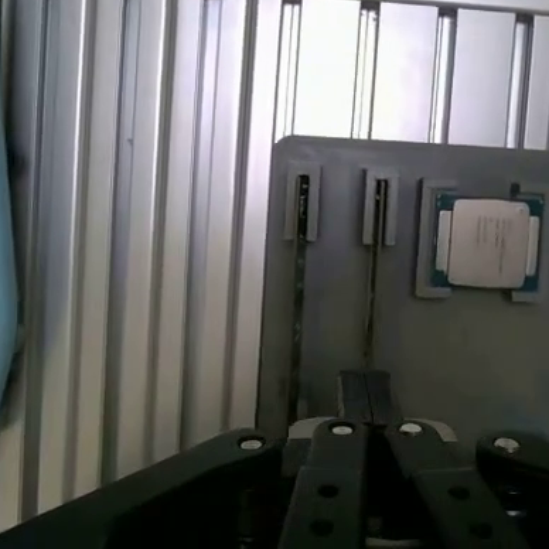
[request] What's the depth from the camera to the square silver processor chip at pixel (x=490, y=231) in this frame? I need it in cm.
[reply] 26.6 centimeters
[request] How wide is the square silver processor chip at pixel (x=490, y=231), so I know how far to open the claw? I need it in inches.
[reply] 1.5 inches
